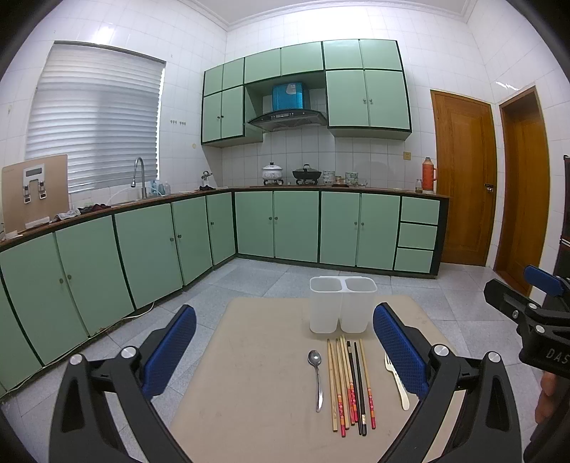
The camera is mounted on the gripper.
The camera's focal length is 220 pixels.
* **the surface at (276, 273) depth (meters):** 2.0
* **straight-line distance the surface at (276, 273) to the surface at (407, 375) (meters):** 2.0
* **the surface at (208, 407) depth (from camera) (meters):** 0.3
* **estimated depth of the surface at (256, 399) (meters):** 0.3
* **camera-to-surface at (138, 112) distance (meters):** 1.5
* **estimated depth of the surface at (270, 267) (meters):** 2.2
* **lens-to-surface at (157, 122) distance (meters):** 1.7
